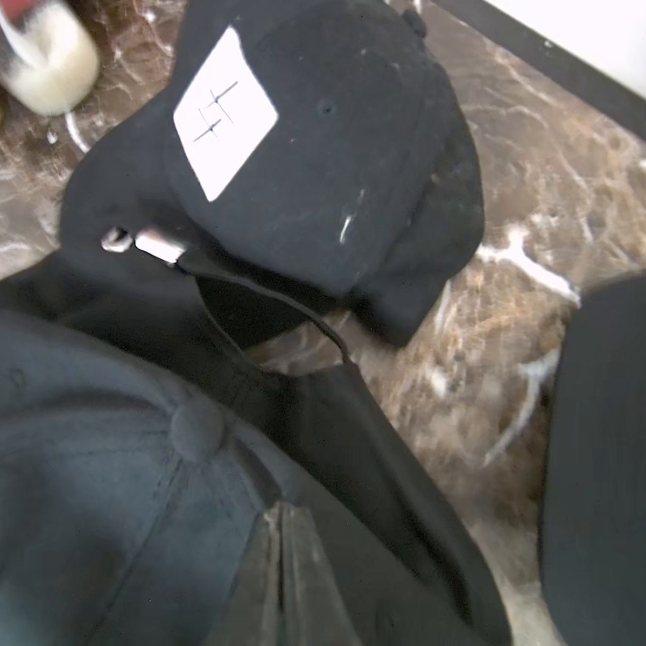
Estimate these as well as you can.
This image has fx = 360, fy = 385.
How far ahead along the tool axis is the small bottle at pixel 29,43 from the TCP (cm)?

20.6 cm

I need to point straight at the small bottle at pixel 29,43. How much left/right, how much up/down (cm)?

Left 15.8 cm, up 13.1 cm

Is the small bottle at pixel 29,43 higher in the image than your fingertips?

Yes

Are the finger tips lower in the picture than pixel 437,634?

No

